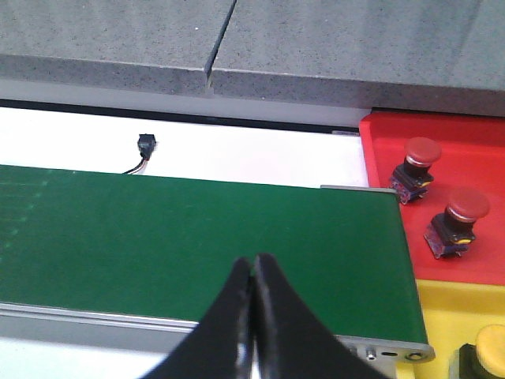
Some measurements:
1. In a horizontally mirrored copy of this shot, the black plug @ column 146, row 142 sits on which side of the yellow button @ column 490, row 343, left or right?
right
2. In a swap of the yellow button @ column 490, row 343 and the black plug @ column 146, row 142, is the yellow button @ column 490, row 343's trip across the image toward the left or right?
left
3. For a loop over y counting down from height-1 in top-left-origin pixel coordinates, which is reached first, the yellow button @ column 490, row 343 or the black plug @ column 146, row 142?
the yellow button
